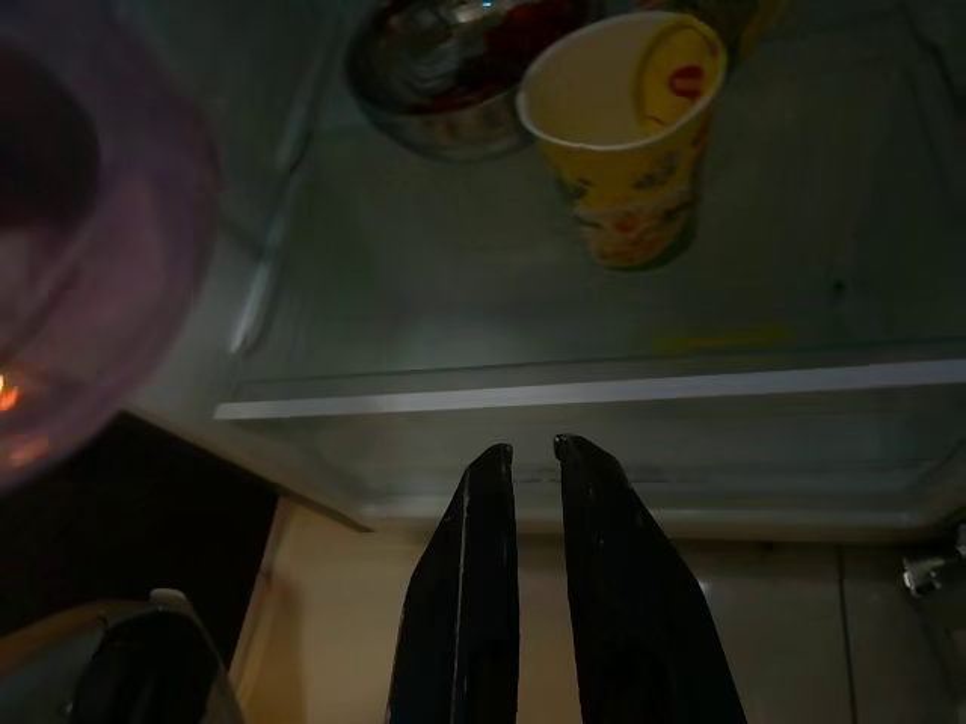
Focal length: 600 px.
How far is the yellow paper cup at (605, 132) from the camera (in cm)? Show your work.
Real size ≈ 8.5 cm
Edge pixels: (520, 114), (700, 152)
Apparent size = √((700 - 520)² + (152 - 114)²) = 184 px
Distance = focal length × real size / apparent size = 600 × 8.5 / 184 = 27.7 cm
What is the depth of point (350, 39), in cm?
40.2
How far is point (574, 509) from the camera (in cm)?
8.7
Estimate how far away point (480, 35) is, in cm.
41.6
